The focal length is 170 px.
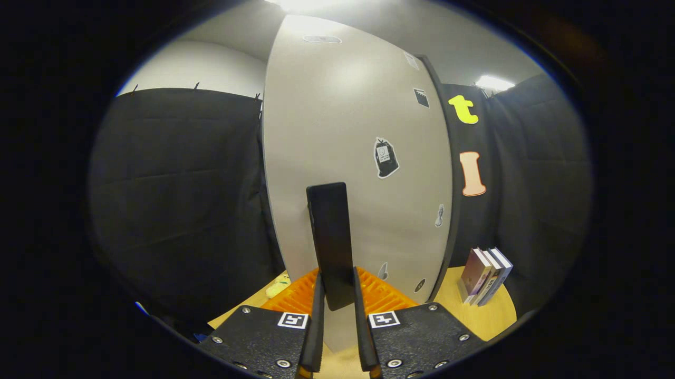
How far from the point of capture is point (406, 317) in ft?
0.208

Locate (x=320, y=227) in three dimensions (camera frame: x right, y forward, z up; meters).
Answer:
(-0.017, 0.135, -0.029)

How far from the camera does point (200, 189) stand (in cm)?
77.8

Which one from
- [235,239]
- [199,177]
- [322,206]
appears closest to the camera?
[322,206]

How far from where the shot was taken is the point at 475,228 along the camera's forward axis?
81.6 cm

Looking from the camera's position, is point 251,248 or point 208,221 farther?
point 251,248

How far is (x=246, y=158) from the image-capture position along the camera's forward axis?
111.5 cm

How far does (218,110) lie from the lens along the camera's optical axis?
33.13 inches

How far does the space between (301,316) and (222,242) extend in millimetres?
1128

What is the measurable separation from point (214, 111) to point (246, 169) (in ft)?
1.888

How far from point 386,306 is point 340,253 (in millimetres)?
69

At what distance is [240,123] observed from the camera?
41.15 inches

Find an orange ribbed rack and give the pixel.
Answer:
(382, 297)

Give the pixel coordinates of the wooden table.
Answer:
[485,316]

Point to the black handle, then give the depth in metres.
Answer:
(330, 241), 0.140 metres

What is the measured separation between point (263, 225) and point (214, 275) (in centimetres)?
56.7

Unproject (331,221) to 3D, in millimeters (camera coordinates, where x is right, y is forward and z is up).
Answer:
(-8, 140, -24)

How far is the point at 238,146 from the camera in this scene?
104.8 cm

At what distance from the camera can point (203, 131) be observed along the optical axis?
2.507ft

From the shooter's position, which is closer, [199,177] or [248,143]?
[199,177]

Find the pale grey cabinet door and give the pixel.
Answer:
[343,158]
